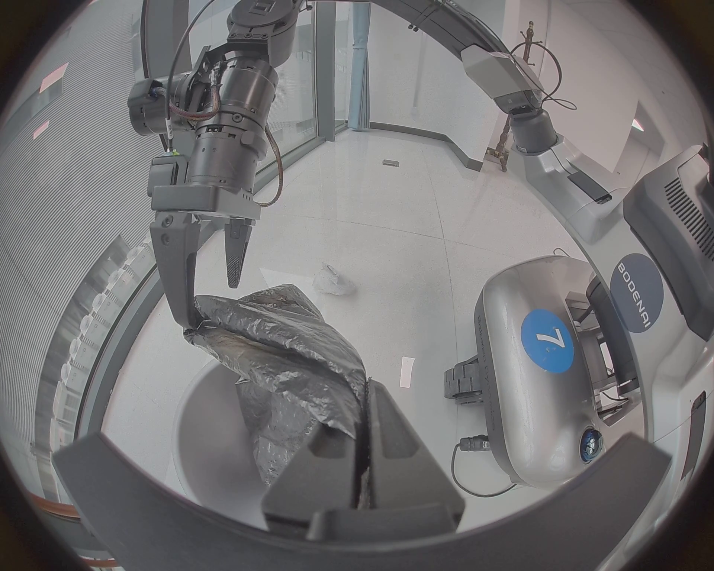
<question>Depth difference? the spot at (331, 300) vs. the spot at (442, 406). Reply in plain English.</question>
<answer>That's about 155 mm.</answer>
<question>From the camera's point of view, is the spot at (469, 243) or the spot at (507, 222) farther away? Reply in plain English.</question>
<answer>I'd go with the spot at (507, 222).</answer>
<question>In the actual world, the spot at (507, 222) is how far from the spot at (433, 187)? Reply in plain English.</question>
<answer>It's about 459 mm.</answer>
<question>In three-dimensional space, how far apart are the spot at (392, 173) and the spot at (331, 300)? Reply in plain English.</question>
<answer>Just about 975 mm.</answer>
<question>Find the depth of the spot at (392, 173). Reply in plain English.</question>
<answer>1085 mm from the camera.</answer>
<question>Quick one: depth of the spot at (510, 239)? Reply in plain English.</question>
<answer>Its depth is about 756 mm.</answer>
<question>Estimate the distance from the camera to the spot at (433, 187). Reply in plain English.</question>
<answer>Depth: 1002 mm.</answer>
